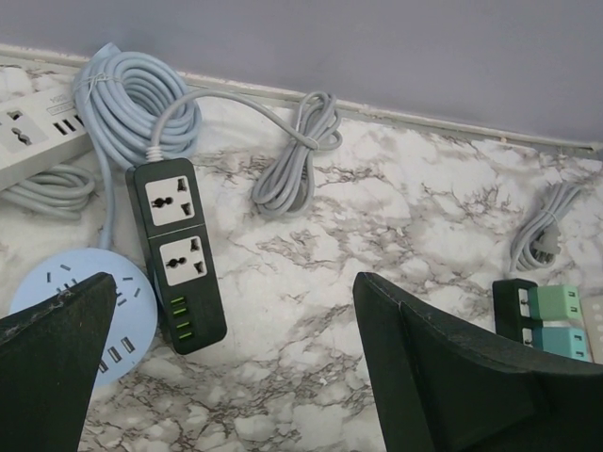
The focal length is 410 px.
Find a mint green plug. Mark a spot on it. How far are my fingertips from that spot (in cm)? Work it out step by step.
Where the fingertips would meet: pixel (236, 282), depth ≈ 14.9 cm
Mint green plug: pixel (553, 298), depth ≈ 48.5 cm
Ahead = object depth - fingertip depth = 48.5 - 14.9 = 33.6 cm
Right of the fingertips ≈ 36.5 cm
Down from the fingertips ≈ 6.3 cm
Total distance = √(ahead² + right² + down²) = √(33.6² + 36.5² + 6.3²) = 50.0 cm
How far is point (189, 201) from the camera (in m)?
0.327
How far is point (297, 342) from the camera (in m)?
0.410
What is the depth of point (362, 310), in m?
0.142
